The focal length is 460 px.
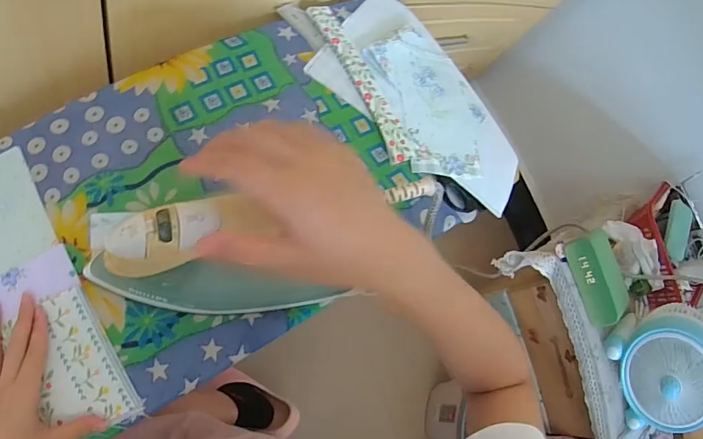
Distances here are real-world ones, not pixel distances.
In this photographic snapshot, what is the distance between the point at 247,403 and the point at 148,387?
40.3cm

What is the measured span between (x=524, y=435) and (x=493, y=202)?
0.288 metres

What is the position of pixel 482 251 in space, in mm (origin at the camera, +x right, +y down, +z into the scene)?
(638, 130, 2141)

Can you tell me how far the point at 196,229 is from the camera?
0.278m

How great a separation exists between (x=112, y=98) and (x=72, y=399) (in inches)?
11.34

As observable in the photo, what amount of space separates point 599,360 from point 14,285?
843 millimetres

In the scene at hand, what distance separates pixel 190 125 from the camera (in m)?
0.410

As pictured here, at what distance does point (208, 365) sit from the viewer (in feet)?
1.170

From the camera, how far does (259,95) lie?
0.447 m

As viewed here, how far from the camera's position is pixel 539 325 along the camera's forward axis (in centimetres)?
84.5

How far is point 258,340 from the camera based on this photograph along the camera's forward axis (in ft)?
1.261

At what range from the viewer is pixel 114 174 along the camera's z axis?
367 millimetres

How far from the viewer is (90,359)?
0.312m

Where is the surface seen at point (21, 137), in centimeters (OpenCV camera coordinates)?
(-30.0, -9.4, 34.2)

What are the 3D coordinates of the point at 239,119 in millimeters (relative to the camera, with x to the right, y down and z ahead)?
(-106, -101, 433)

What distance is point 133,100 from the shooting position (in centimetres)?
39.7
